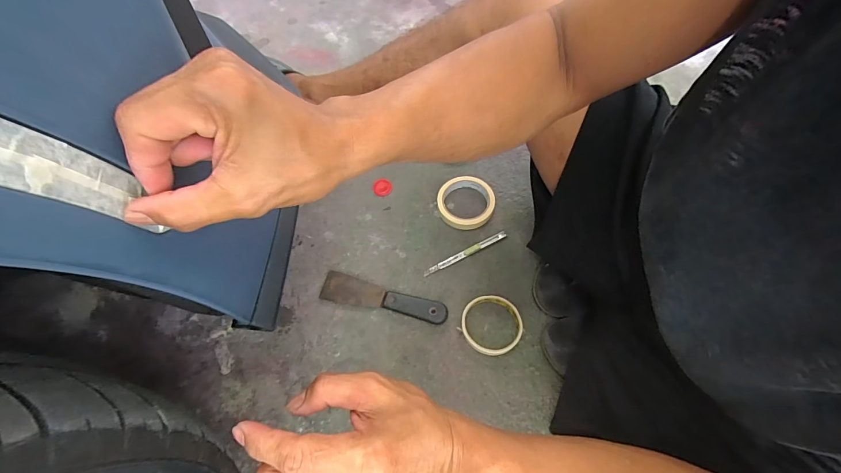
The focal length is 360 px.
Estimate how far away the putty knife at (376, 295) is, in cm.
54.7
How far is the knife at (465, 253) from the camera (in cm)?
58.2
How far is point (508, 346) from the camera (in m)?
0.51
